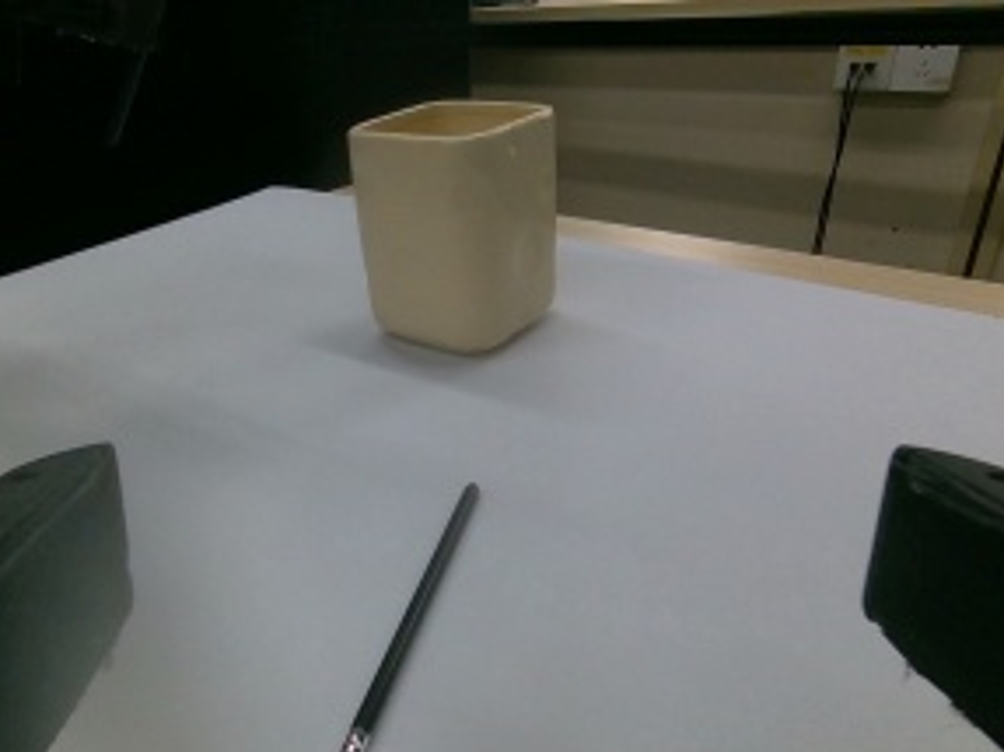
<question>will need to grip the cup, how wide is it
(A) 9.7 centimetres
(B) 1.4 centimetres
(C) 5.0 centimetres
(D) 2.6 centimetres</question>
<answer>A</answer>
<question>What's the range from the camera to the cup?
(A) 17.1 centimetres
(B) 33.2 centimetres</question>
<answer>B</answer>
